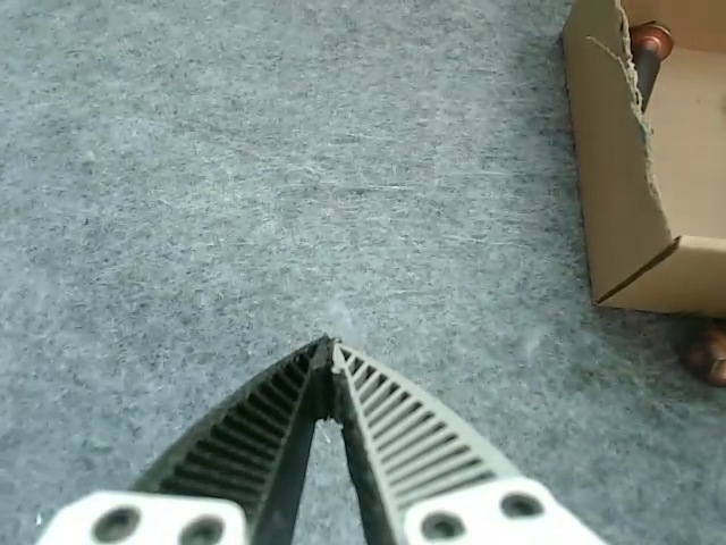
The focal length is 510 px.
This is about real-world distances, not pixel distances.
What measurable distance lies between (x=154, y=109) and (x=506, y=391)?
188 mm

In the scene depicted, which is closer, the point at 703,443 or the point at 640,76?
the point at 703,443

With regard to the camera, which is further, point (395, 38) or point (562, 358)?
point (395, 38)

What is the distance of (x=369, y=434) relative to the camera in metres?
0.10

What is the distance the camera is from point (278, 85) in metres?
0.24

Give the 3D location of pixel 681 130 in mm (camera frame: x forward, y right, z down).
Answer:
(233, 144, -65)

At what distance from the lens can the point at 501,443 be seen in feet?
0.57

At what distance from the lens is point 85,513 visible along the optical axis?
7.2 centimetres

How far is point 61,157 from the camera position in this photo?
21.4 centimetres

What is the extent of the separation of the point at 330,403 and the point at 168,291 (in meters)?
0.10

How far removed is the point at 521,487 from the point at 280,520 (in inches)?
1.61

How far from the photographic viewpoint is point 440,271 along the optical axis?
0.652 ft

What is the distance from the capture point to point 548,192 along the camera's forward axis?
21.7 cm

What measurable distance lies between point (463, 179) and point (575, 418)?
0.338ft

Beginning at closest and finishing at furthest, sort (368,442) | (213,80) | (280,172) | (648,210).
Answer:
(368,442), (648,210), (280,172), (213,80)

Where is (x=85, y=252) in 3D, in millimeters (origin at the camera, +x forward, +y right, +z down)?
(196, -106, -8)

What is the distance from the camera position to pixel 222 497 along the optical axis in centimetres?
8.1

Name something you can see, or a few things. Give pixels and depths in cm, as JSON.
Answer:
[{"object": "bolt", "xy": [708, 352], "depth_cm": 17.8}, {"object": "box", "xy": [630, 192], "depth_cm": 17.4}]
